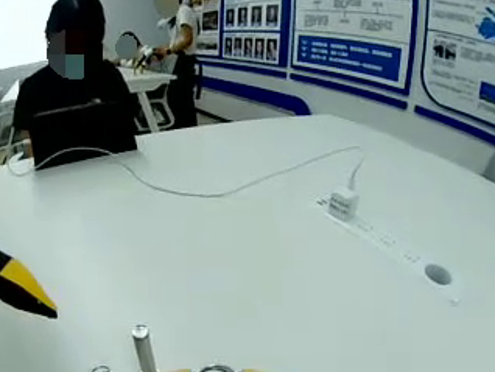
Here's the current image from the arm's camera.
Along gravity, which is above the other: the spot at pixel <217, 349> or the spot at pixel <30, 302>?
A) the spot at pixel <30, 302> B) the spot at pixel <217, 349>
A
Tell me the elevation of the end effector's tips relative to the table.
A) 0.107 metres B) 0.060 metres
A
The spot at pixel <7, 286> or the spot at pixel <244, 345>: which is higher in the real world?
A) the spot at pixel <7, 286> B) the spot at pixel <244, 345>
A
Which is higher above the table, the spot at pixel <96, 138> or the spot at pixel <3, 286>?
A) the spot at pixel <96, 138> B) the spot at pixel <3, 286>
B
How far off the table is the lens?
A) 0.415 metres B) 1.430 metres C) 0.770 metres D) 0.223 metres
D
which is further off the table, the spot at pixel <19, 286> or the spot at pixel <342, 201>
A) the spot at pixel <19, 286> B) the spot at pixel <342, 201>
A
